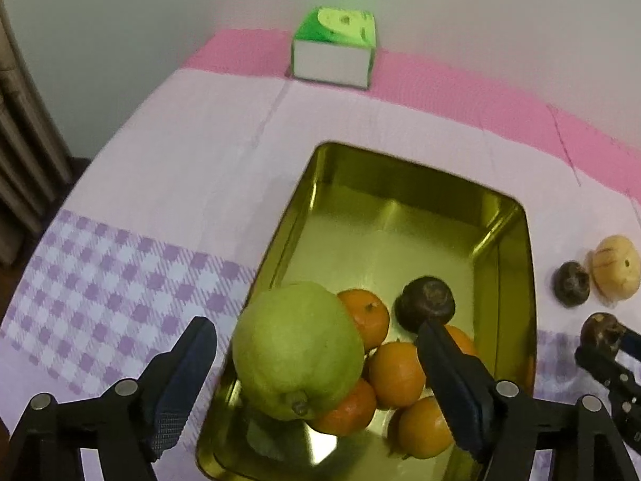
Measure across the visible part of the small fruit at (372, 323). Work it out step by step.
Actual span: about 3.6 cm
Edge pixels: (355, 288), (382, 342)
Span in the image = sqrt((382 - 355)^2 + (342 - 288)^2) = 60 px
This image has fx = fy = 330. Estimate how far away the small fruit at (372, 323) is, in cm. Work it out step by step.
Depth = focal length * actual span / span in the image = 330 * 3.6 / 60 = 19.8 cm
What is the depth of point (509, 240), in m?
0.23
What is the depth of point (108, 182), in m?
0.26
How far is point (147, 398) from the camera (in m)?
0.07
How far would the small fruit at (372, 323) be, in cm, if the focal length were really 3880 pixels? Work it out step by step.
Depth = focal length * actual span / span in the image = 3880 * 3.6 / 60 = 232.8 cm
